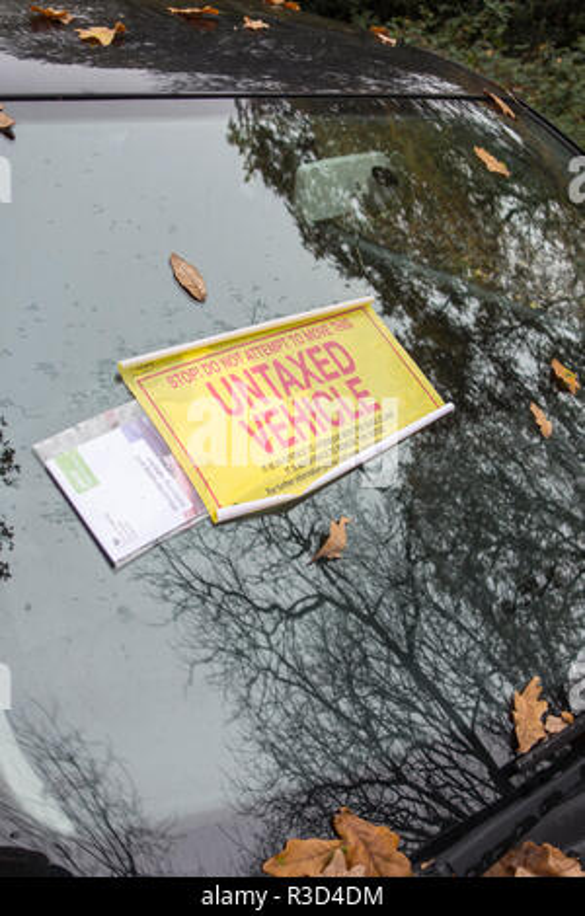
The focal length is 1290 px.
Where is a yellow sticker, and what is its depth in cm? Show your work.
Location: (283, 404)
Edge pixels: (155, 423), (428, 381)
Size in the image = sqrt((428 - 155)^2 + (423 - 381)^2) = 276 px
Actual size ≈ 27.6 cm
Depth = focal length * actual size / size in the image = 1290 * 27.6 / 276 = 129.0 cm
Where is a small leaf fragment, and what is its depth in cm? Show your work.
Location: (529, 716)
Edge pixels: (525, 753), (535, 677)
Size in the image = sqrt((535 - 525)^2 + (753 - 677)^2) = 77 px
Actual size ≈ 7.2 cm
Depth = focal length * actual size / size in the image = 1290 * 7.2 / 77 = 120.6 cm
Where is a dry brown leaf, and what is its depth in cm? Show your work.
Location: (303, 858)
Edge pixels: (264, 870), (340, 846)
Size in the image = sqrt((340 - 264)^2 + (870 - 846)^2) = 80 px
Actual size ≈ 6.7 cm
Depth = focal length * actual size / size in the image = 1290 * 6.7 / 80 = 108.0 cm
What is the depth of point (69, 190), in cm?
132.1
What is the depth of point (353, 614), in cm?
120.7
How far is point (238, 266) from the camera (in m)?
1.366
